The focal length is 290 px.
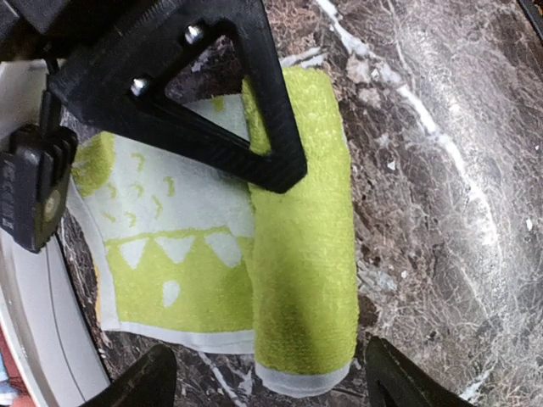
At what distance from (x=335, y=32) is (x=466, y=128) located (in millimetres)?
73

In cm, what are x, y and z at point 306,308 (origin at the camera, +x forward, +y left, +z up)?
(9.5, -1.5, -3.6)

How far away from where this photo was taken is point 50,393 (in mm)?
135

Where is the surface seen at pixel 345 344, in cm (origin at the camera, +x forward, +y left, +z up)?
(9.5, -3.0, -5.1)

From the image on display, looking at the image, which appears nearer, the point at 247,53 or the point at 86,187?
the point at 247,53

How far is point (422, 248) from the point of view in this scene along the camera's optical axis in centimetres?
11.1

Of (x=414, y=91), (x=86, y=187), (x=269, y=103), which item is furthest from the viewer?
(x=86, y=187)

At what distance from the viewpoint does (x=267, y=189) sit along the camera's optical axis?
104 millimetres

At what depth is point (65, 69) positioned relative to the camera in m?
0.060

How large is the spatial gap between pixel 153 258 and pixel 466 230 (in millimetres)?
152

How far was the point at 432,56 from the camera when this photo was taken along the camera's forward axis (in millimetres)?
102

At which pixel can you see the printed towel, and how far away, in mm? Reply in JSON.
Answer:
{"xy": [195, 246], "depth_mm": 136}

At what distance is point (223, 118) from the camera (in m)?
0.120

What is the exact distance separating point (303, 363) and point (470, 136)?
112mm

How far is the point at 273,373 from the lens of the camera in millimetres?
94

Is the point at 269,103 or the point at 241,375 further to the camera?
the point at 241,375

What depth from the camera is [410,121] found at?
0.359 feet

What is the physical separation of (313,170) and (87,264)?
0.193 meters
